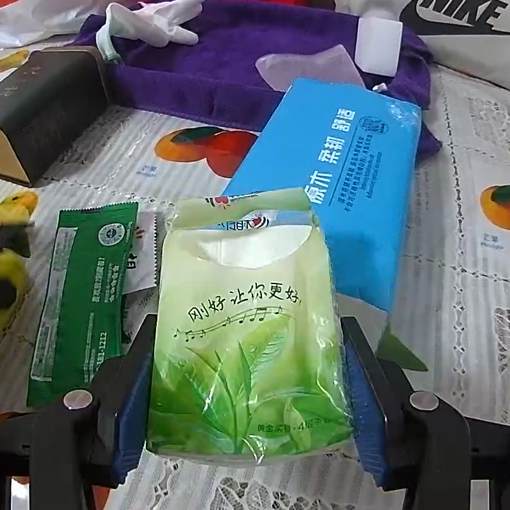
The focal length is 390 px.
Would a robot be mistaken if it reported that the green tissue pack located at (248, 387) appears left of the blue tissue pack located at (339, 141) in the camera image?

no

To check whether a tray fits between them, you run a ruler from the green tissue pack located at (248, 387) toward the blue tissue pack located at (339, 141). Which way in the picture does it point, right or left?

right

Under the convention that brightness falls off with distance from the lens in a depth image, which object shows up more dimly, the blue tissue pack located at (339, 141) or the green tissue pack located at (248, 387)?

the blue tissue pack

